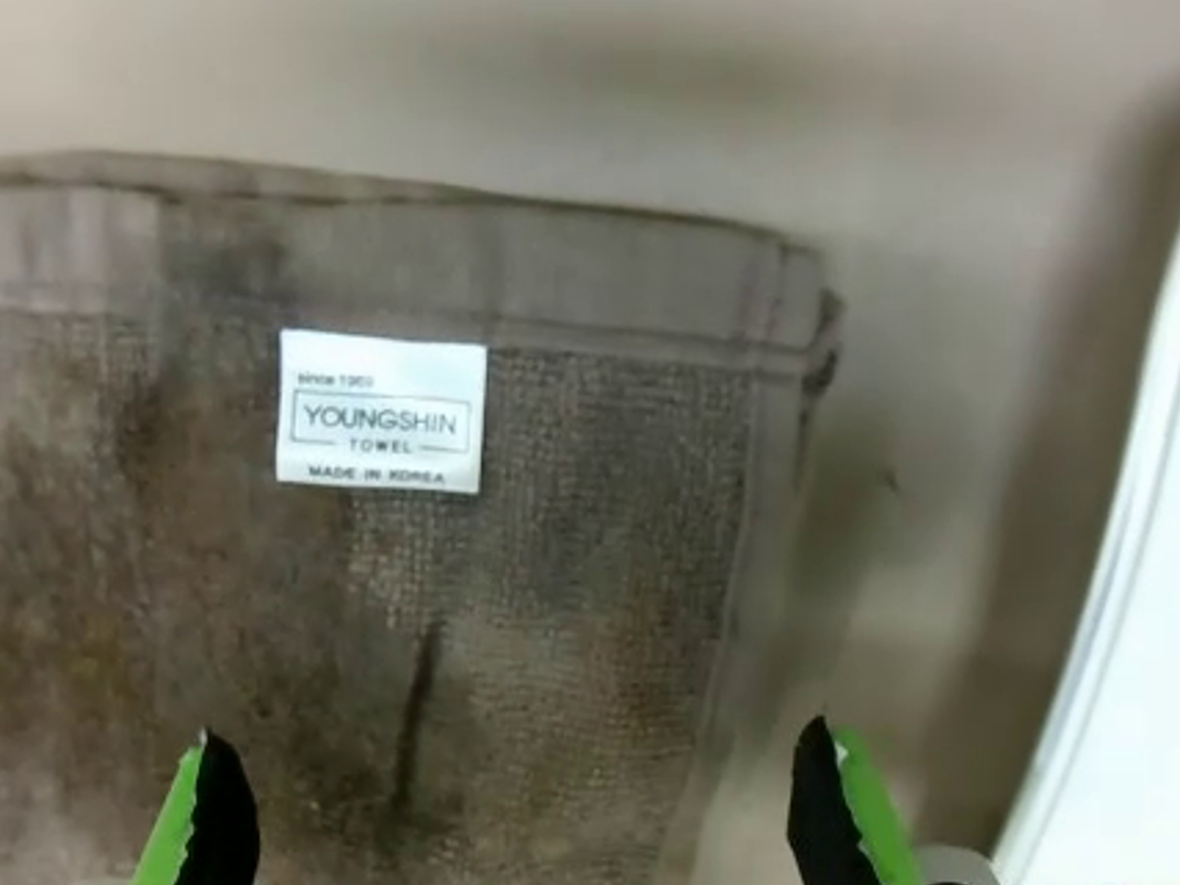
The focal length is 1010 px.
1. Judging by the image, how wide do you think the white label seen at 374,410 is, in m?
I'd put it at 0.031 m.
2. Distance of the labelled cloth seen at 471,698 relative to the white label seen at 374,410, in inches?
Looks like 1.9 in.
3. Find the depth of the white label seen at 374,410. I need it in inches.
About 5.8 in.
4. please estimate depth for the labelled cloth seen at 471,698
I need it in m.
0.160 m.
